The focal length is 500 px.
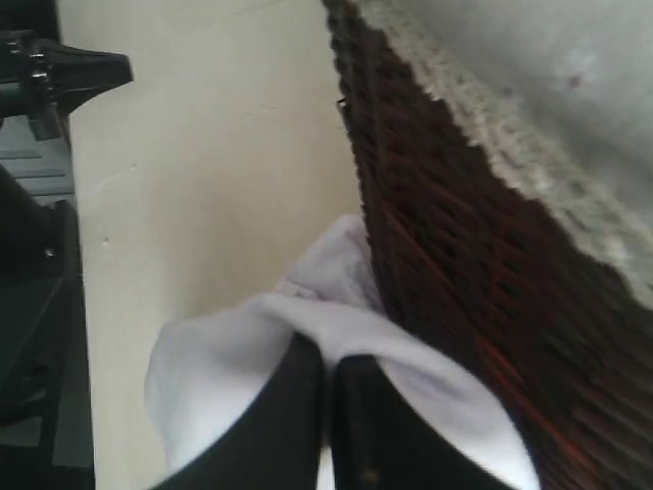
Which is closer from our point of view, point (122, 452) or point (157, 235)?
point (122, 452)

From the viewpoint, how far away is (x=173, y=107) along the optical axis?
69.3 cm

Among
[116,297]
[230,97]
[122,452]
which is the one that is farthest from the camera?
[230,97]

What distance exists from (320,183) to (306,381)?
0.482m

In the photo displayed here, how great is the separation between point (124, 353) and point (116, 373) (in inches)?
0.73

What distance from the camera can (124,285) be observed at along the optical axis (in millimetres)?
523

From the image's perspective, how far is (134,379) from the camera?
45.7 centimetres

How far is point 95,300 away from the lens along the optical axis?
0.517m

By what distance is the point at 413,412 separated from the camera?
8.1 cm

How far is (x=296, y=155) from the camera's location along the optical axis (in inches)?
23.58

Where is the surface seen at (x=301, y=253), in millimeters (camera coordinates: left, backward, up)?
(24, -512, -28)

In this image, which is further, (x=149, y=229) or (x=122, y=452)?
(x=149, y=229)

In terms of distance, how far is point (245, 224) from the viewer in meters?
0.546

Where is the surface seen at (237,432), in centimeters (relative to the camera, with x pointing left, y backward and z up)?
(1.3, -7.4, -3.0)

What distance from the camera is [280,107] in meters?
0.658

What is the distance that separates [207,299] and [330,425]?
416mm

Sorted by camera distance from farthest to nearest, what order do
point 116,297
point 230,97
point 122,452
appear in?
point 230,97
point 116,297
point 122,452

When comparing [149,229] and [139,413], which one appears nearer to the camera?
[139,413]

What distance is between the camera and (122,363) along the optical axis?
46.9cm

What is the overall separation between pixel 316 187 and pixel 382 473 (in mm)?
505

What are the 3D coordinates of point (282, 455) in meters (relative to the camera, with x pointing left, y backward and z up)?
(0.006, -0.068, -0.031)

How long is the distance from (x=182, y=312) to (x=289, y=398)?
43.3 centimetres

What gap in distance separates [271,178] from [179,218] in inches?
4.48
